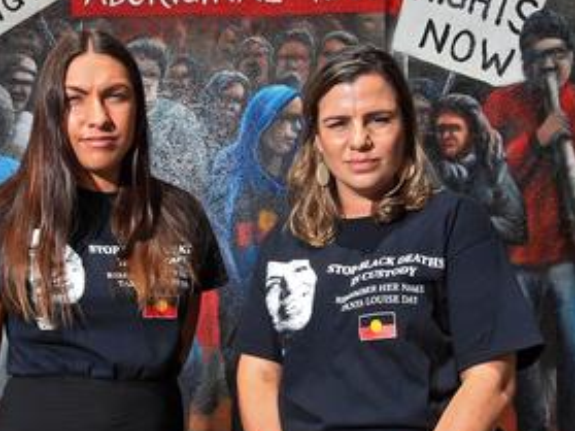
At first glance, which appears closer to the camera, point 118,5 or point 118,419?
point 118,419

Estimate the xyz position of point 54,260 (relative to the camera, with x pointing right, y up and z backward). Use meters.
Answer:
(-0.48, -0.09, -2.55)

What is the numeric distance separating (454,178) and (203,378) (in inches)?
50.1

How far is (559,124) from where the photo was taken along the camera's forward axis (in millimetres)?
5000

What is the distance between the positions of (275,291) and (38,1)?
106 inches

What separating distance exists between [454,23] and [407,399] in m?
2.79

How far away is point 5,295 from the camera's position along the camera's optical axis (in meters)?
2.55

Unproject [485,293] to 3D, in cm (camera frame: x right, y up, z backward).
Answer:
(39, -15, -244)

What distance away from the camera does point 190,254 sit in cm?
271

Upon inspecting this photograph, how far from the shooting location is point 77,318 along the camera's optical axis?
257cm

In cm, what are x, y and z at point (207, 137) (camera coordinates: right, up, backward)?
(-32, 31, -490)

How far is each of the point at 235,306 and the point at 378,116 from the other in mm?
2425

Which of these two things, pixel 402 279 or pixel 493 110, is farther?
pixel 493 110

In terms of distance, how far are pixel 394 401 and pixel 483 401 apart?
171 millimetres

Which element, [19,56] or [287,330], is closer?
[287,330]

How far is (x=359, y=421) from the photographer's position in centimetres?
243

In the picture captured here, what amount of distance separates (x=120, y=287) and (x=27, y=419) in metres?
0.33

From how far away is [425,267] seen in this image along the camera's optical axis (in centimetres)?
247

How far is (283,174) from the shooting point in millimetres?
4911

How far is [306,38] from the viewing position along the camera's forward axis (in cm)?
490

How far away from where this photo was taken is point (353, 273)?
2503mm
